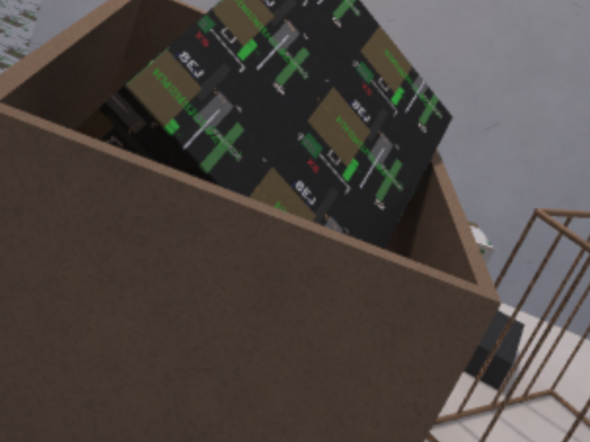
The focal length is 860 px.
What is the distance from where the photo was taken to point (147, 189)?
39.4 centimetres

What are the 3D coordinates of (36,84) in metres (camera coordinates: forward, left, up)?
(0.455, 0.132, 0.070)

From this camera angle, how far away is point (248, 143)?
46.5cm

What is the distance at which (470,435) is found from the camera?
0.730 metres

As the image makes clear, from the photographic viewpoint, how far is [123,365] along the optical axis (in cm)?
43.0

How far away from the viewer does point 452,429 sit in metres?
0.728

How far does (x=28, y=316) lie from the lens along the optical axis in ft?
1.380

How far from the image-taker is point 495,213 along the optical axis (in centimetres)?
126.5

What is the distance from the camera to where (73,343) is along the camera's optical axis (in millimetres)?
426

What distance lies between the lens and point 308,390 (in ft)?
1.424
